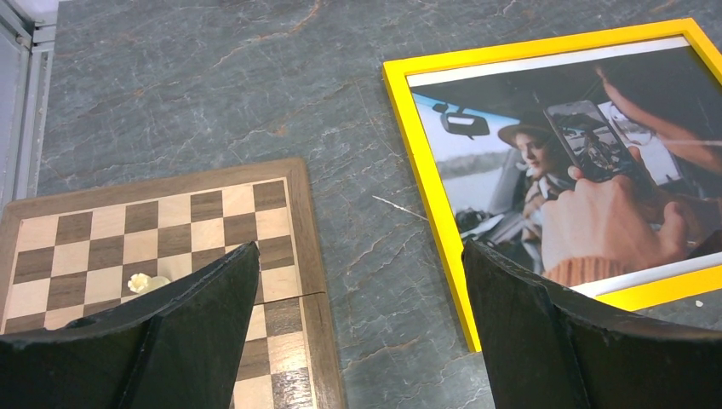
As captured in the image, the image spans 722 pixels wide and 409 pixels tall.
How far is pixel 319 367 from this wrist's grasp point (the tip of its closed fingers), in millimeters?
199

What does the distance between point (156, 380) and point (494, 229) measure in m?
0.347

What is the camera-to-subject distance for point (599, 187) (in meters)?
0.400

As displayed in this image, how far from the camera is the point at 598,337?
6.5 cm

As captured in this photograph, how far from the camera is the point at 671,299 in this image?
35.2 centimetres

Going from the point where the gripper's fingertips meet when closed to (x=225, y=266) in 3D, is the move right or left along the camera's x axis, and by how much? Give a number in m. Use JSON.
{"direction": "left", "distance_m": 0.042}

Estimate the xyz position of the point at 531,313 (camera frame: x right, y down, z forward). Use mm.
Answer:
(41, 26, 90)

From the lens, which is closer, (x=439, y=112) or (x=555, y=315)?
(x=555, y=315)

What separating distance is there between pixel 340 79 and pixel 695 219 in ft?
1.393

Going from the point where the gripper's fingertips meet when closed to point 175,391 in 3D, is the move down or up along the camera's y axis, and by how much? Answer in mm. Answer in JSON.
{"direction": "down", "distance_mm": 24}

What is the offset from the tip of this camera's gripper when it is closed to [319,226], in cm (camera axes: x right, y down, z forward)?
(-4.7, 0.2, 23.2)

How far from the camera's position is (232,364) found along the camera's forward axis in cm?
11.8

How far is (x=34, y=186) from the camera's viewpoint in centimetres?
38.8

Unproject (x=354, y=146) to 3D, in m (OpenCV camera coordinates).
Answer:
(-0.014, -0.068, 0.420)

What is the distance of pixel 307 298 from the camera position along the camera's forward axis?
32.7cm

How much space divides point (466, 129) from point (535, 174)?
0.300ft

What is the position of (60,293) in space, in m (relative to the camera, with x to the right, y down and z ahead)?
(-0.269, 0.077, 0.321)

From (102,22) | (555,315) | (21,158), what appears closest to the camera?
(555,315)

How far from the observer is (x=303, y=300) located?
0.326 m

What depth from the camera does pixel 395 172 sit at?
1.342 feet

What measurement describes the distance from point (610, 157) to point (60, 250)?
1.877 feet

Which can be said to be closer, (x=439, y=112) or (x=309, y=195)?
(x=309, y=195)

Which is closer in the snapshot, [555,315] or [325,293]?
[555,315]

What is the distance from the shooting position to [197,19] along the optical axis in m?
0.487

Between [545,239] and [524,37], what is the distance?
0.959ft

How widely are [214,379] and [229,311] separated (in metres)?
0.020

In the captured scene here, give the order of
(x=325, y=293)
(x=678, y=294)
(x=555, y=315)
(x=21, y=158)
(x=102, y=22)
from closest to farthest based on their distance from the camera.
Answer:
(x=555, y=315) → (x=325, y=293) → (x=678, y=294) → (x=21, y=158) → (x=102, y=22)
